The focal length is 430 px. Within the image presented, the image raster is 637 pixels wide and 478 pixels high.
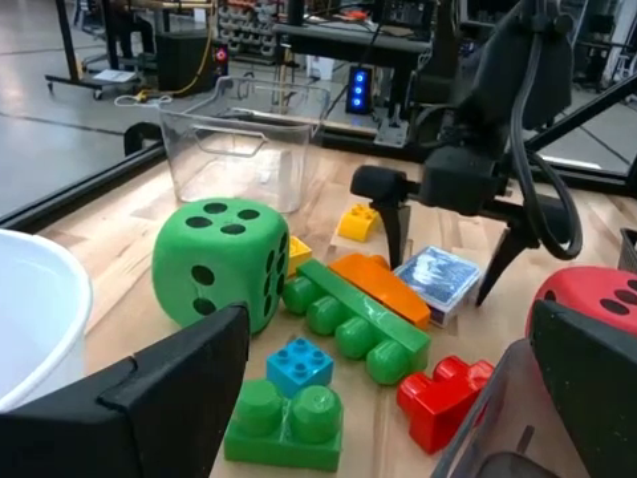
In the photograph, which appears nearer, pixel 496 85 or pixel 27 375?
pixel 27 375

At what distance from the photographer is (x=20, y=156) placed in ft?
8.940

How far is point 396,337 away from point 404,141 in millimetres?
515

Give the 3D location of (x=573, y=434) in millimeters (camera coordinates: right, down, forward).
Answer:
(54, 41, 85)

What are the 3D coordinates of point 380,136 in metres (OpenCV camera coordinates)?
(0.111, -0.183, 0.761)

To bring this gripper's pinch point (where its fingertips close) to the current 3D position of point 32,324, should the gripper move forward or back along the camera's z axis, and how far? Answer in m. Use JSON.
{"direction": "forward", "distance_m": 0.112}

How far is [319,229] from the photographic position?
0.492m

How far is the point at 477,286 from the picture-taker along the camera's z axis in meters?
0.401

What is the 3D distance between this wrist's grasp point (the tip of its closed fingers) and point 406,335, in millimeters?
196

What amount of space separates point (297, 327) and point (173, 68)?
4.167 m

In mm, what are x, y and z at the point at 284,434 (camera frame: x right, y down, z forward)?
(-18, 106, 234)

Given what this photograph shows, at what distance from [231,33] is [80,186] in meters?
4.840

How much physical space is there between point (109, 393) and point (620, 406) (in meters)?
0.084

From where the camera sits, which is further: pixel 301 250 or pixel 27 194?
pixel 27 194

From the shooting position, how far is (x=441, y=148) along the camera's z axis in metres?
0.321

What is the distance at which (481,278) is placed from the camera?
412 millimetres

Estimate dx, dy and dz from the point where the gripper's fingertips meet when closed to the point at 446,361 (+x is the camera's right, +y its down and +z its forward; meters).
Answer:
(0.067, 0.062, 0.173)

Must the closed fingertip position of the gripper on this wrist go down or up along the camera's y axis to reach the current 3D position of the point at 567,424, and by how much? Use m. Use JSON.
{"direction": "down", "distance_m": 0.020}

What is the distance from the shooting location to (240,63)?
4.883m

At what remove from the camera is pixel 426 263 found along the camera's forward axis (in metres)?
0.398

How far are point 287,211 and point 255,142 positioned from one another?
0.090 metres

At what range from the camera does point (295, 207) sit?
20.52 inches

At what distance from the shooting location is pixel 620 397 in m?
0.071

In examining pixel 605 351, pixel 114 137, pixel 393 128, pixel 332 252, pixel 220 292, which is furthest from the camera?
pixel 114 137

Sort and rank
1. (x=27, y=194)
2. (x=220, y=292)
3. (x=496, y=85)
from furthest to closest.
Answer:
(x=27, y=194), (x=220, y=292), (x=496, y=85)

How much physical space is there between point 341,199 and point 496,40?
0.318m

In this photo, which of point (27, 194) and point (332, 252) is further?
point (27, 194)
